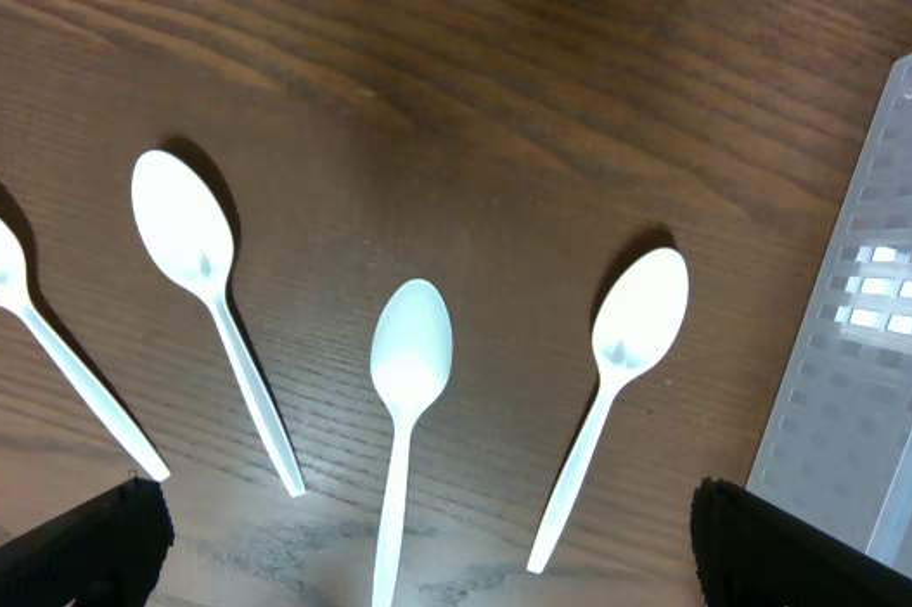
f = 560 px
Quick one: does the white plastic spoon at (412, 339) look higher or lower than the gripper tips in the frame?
Higher.
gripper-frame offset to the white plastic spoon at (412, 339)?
0.4 cm left / 5.3 cm down / 15.6 cm forward.
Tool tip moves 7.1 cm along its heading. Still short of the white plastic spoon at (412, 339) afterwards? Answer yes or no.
Yes.
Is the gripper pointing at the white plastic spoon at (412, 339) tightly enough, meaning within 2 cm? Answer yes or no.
No.
